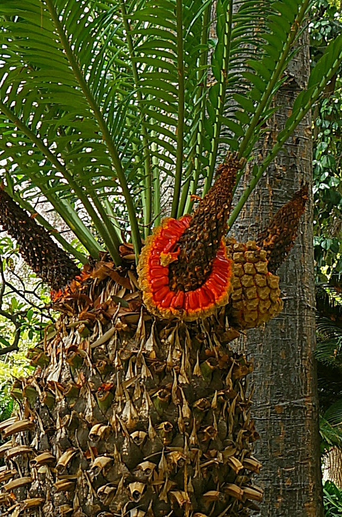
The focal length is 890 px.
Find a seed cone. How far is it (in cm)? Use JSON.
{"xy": [190, 256], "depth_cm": 180.2}
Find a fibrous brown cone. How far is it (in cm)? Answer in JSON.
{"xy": [205, 230], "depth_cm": 176.5}
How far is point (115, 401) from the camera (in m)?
1.838
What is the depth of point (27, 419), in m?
1.955
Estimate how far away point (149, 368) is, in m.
1.853
